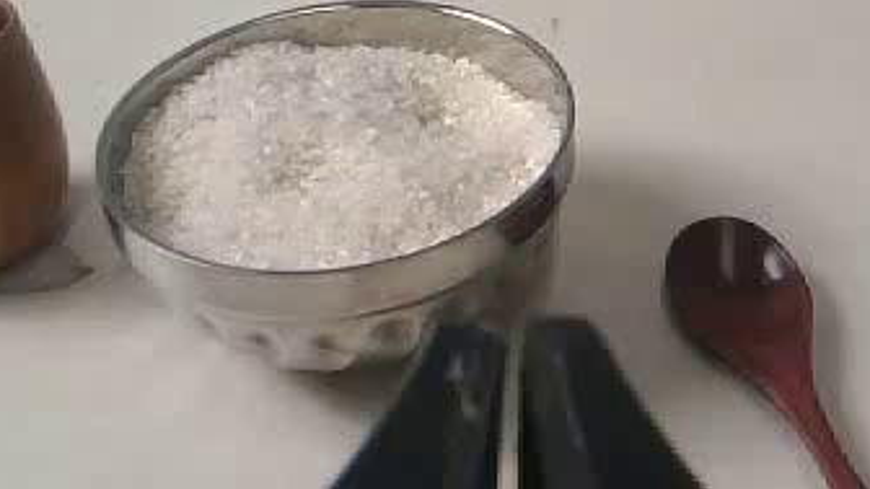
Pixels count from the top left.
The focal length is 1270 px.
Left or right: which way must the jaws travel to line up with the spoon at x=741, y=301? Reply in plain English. Pretty sure it's right.
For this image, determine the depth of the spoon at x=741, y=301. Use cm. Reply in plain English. The spoon at x=741, y=301 sits about 37.4 cm away.
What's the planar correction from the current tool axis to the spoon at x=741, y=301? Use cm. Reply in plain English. Shift 6.7 cm right and 12.3 cm down.
